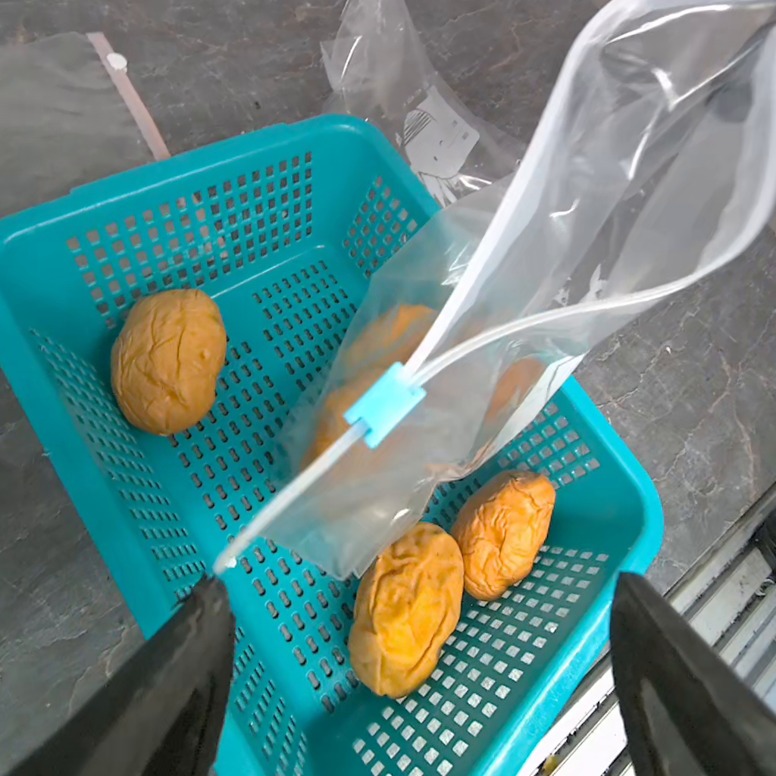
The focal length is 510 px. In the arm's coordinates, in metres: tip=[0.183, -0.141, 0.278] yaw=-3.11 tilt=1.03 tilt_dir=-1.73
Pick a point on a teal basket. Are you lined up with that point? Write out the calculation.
Teal basket: at (270, 218)
Spot straight below the gripper: (291, 631)
Offset right in the picture ~ -0.053 m
Offset up in the picture ~ 0.254 m
Picture right, in the arm's axes = (cos(yaw), sin(yaw)) = (cos(-3.11), sin(-3.11)) = (-1.000, -0.032)
Picture up, in the arm's axes = (-sin(yaw), cos(yaw)) = (0.032, -1.000)
Move = offset right * picture right + offset up * picture up = -0.053 * (-1.000, -0.032) + 0.254 * (0.032, -1.000) = (0.061, -0.252) m
Target = tip + move = (0.183, -0.141) + (0.061, -0.252) = (0.244, -0.393) m
Distance to move = sqrt(0.061**2 + (-0.252)**2) = 0.259 m
Lined up (within 0.02 m)? 0.259 >= 0.02, so no
